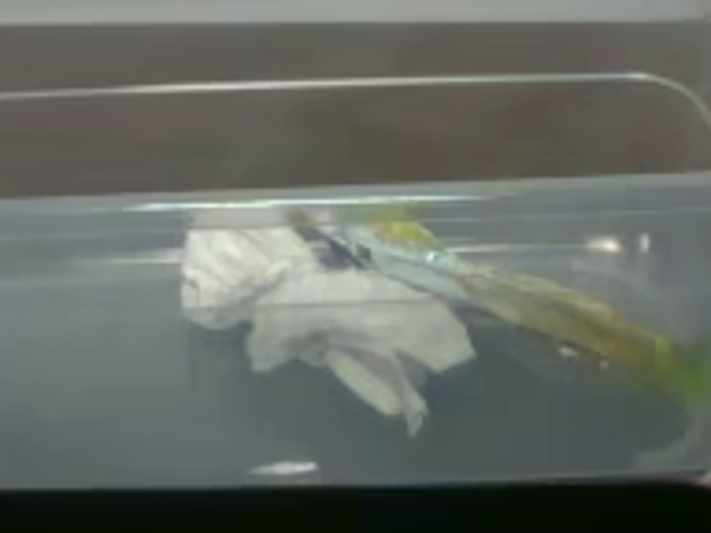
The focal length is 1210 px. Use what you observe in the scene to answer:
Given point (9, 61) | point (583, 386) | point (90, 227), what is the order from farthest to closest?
point (9, 61) → point (583, 386) → point (90, 227)

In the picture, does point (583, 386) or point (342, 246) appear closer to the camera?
point (342, 246)

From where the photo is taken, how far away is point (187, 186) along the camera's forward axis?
0.396m

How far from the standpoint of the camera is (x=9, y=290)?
0.273m

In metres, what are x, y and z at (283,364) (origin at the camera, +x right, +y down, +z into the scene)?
(-0.018, 0.024, 0.293)

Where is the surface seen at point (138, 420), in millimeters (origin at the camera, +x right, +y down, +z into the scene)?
(-54, 39, 302)

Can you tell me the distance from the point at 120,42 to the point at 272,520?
169 mm

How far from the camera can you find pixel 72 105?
1.249 ft

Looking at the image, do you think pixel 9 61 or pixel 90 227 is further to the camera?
pixel 9 61

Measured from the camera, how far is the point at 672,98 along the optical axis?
36.4 cm

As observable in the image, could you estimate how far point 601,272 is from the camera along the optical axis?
0.923 feet

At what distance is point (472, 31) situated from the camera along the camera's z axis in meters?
0.372

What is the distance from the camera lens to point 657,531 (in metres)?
0.275

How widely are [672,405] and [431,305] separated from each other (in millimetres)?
76

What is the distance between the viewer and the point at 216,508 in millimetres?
274

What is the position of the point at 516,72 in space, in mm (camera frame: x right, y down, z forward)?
(50, -61, 378)

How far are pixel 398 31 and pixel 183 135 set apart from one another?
3.01 inches

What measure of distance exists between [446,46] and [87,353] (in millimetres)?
155

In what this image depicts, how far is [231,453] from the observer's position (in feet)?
1.012

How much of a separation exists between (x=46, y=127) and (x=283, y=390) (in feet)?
0.460

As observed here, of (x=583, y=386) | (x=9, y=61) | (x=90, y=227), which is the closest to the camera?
(x=90, y=227)
